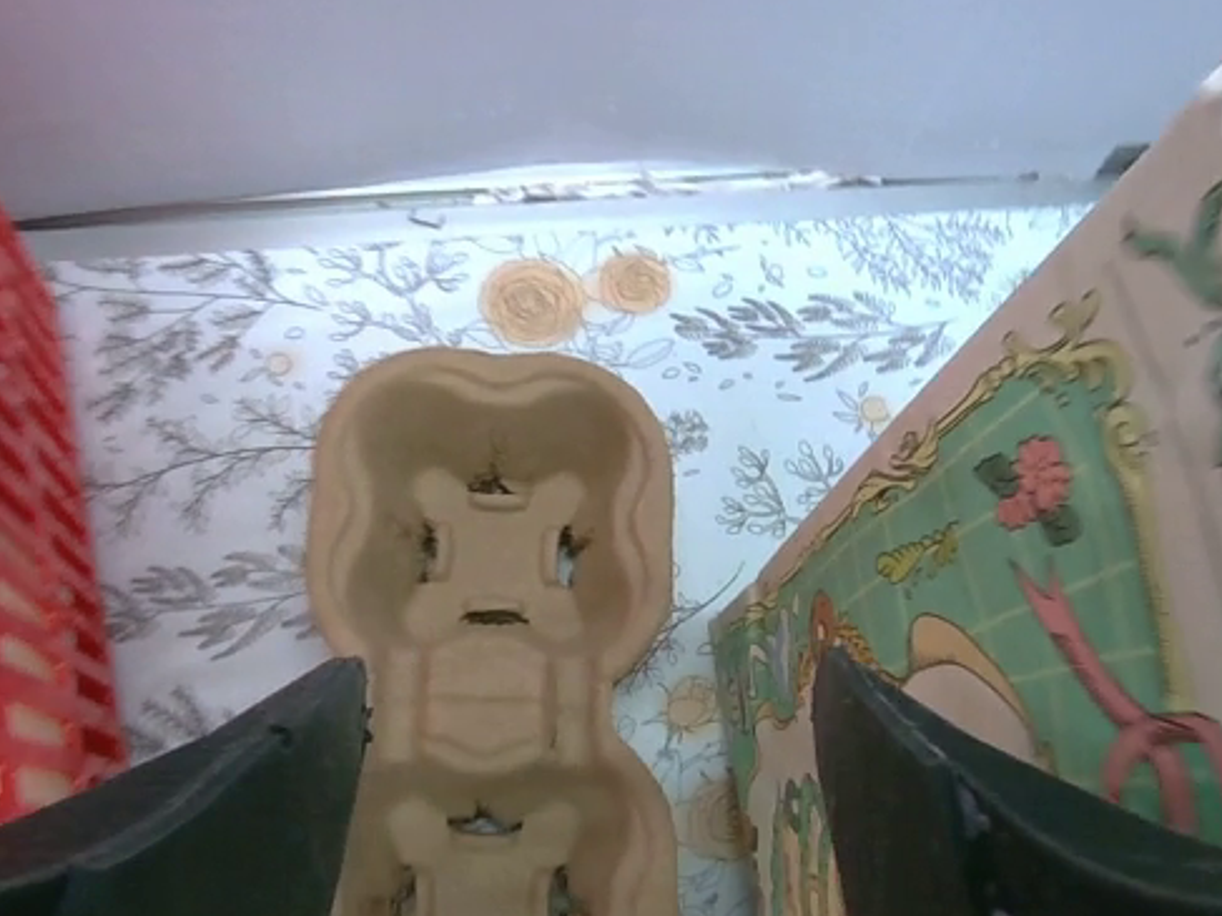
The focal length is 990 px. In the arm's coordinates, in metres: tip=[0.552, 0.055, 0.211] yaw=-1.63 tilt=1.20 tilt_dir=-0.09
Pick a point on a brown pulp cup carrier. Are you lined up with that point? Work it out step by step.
Brown pulp cup carrier: at (493, 498)
Spot straight below the gripper: (562, 774)
Offset right in the picture: about -0.024 m
Offset up in the picture: about 0.093 m
Picture right, in the arm's axes = (cos(yaw), sin(yaw)) = (cos(-1.63), sin(-1.63)) = (-0.059, -0.998)
Picture up, in the arm's axes = (-sin(yaw), cos(yaw)) = (0.998, -0.059)
Move = offset right * picture right + offset up * picture up = -0.024 * (-0.059, -0.998) + 0.093 * (0.998, -0.059) = (0.094, 0.018) m
Target = tip + move = (0.552, 0.055) + (0.094, 0.018) = (0.646, 0.073) m
Distance to move = sqrt(0.094^2 + 0.018^2) = 0.096 m
Lined up (within 0.02 m)? 0.096 >= 0.02, so no
